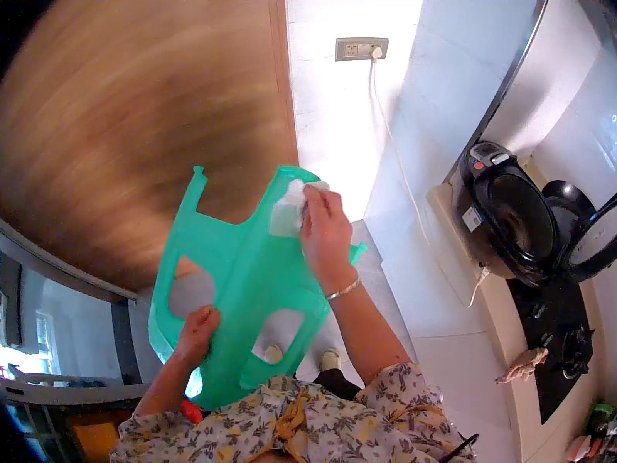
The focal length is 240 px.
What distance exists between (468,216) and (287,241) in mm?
393

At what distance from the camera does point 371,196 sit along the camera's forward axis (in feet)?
4.049

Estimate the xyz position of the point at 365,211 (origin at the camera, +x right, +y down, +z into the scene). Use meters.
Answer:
(0.343, -0.120, 1.397)

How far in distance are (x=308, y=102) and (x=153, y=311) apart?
0.708 m

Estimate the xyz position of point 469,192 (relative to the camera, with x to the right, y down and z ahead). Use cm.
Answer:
(34.4, -8.8, 41.9)

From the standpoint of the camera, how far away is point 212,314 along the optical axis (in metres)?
0.328

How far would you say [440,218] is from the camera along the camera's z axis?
0.598m

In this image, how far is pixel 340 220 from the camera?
0.997 ft

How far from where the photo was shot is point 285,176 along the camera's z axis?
34.8 centimetres

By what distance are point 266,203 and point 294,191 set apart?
0.069 meters

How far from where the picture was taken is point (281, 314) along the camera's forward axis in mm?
1100

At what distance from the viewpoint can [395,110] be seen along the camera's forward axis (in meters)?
0.698

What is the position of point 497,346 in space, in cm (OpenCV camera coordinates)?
(47.4, 29.4, 40.2)

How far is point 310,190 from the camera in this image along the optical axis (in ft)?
1.094

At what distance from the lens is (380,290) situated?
4.255 feet
